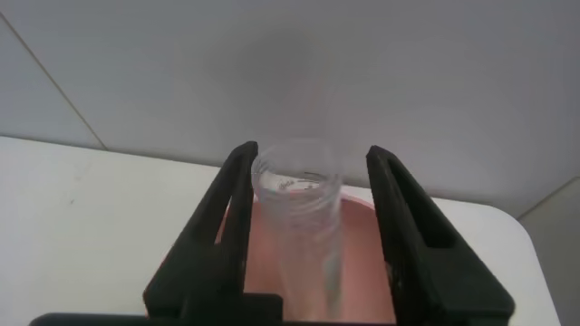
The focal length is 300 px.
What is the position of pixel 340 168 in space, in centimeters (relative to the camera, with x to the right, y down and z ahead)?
(4.4, 0.2, 25.1)

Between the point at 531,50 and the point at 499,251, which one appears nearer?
the point at 531,50

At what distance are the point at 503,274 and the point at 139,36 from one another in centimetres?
30.5

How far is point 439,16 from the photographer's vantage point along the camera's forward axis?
0.471 ft

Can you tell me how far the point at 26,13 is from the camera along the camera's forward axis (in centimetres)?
18.2

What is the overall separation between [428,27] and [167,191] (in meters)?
0.23

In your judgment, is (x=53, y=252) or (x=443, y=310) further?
(x=53, y=252)

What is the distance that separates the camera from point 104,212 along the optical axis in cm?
24.5

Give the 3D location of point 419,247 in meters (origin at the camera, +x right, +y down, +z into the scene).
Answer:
(0.038, 0.024, 0.085)

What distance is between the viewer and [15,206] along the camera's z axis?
0.813 ft

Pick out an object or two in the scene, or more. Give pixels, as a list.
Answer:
- empty clear tube (304, 217)

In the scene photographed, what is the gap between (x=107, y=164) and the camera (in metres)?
0.27

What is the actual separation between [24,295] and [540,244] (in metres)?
0.42

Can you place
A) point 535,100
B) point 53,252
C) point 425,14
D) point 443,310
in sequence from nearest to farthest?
point 443,310
point 425,14
point 535,100
point 53,252

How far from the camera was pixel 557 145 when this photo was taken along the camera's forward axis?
0.636 ft

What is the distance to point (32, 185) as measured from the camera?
260 millimetres

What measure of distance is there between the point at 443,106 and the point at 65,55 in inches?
10.14

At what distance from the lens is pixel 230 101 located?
0.695ft
